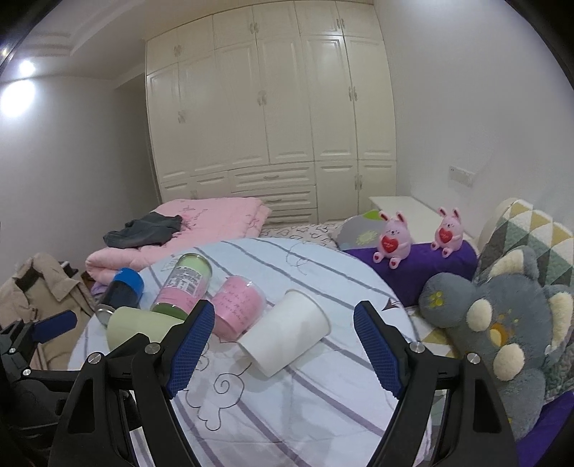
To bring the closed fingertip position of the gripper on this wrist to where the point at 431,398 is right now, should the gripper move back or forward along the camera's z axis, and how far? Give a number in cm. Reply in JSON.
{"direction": "back", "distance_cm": 8.4}

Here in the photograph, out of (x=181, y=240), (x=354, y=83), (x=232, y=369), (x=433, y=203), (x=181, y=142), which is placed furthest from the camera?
(x=181, y=142)

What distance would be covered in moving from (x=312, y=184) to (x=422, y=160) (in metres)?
0.988

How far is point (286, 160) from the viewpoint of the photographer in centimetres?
184.0

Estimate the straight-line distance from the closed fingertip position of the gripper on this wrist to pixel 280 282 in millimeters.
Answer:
239

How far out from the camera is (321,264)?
15.82 inches

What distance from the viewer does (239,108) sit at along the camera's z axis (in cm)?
164.3

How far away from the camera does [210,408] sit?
17.4 centimetres

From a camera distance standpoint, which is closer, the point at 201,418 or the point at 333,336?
the point at 201,418

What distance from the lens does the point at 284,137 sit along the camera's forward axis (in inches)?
68.87

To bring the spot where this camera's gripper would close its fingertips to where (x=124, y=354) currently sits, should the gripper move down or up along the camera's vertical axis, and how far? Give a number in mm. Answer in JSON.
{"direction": "down", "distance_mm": 25}

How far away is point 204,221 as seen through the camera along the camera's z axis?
1.175m

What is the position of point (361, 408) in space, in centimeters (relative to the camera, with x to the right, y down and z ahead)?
(7.5, 15.5, 16.0)

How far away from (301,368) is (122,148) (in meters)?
3.458

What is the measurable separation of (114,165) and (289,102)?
241.2 cm

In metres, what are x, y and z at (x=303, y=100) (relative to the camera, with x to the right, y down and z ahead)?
(0.172, -1.242, 1.591)

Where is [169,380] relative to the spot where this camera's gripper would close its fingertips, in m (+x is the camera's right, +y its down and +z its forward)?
(-0.041, 0.010, -0.070)

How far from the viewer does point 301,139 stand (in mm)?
1751

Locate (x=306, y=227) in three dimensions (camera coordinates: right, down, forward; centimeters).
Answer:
(17.0, -14.1, 163.4)

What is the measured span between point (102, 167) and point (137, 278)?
9.155ft

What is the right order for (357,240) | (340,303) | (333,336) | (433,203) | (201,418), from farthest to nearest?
(433,203), (357,240), (340,303), (333,336), (201,418)

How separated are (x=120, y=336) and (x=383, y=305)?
345 mm

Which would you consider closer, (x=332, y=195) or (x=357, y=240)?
(x=357, y=240)

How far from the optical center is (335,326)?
26.7 cm

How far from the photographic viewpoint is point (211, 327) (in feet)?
0.358

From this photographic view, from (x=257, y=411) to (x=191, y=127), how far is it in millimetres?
2170
